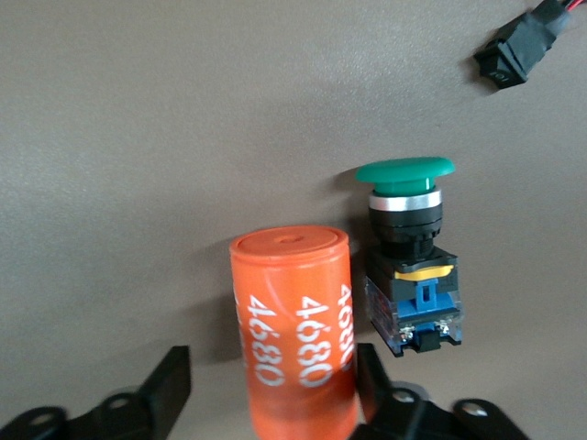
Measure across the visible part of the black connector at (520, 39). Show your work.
Real size ≈ 2.1 cm
Edge pixels: (506, 25), (541, 59)
Size in pixels = sqrt((541 - 506)^2 + (59 - 25)^2) = 49 px
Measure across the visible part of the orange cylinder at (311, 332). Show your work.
Real size ≈ 4.3 cm
Edge pixels: (242, 337), (352, 330)
Size in pixels = sqrt((352 - 242)^2 + (337 - 330)^2) = 110 px
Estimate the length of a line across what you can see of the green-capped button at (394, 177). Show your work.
Real size ≈ 3.6 cm
Edge pixels: (360, 180), (448, 173)
Size in pixels = sqrt((448 - 360)^2 + (180 - 173)^2) = 88 px
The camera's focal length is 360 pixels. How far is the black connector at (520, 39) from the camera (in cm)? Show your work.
Distance = focal length * real size / size in pixels = 360 * 2.1 / 49 = 15.4 cm
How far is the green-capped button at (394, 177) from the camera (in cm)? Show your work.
Distance = focal length * real size / size in pixels = 360 * 3.6 / 88 = 14.7 cm
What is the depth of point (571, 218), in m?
0.18
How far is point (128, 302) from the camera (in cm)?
15.6
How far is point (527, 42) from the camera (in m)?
0.15
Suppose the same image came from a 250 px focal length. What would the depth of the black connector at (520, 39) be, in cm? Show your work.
Distance = focal length * real size / size in pixels = 250 * 2.1 / 49 = 10.7 cm
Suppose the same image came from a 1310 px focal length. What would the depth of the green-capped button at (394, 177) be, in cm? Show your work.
Distance = focal length * real size / size in pixels = 1310 * 3.6 / 88 = 53.6 cm
